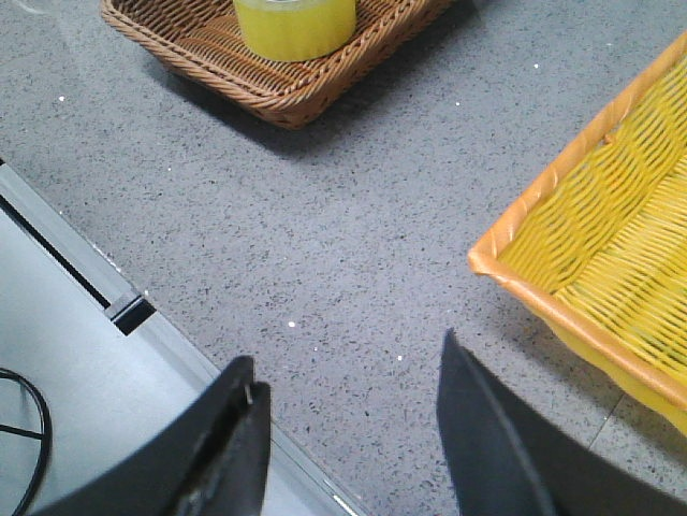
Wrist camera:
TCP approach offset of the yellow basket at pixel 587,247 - 209 mm
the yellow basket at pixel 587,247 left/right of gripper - right
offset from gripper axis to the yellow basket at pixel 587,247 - right by 148 mm and down by 45 mm
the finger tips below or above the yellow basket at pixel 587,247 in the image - below
